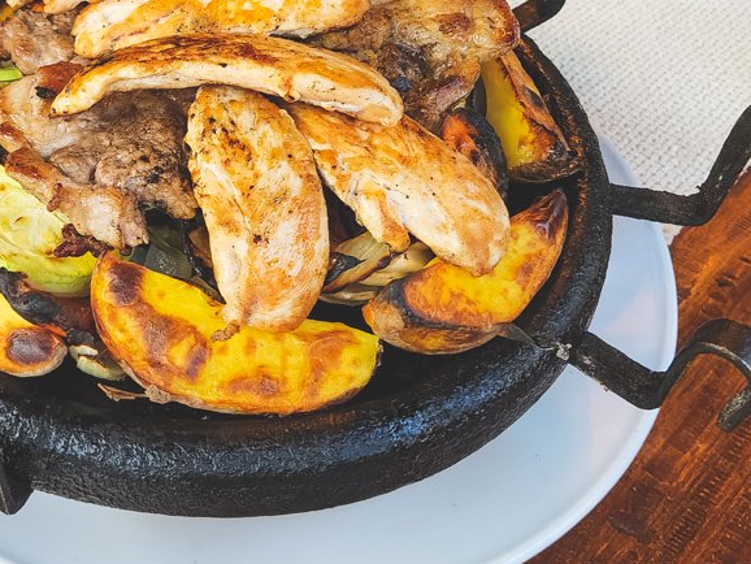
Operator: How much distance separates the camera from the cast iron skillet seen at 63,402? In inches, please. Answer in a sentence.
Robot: Looking through the camera, the cast iron skillet seen at 63,402 is about 18.5 in away.
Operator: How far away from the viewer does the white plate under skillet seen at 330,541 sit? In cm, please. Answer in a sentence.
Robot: Measured from the camera, the white plate under skillet seen at 330,541 is 50.6 cm away.
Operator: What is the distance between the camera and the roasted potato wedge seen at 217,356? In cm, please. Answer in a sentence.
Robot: From where the picture was taken, the roasted potato wedge seen at 217,356 is about 46.0 cm away.
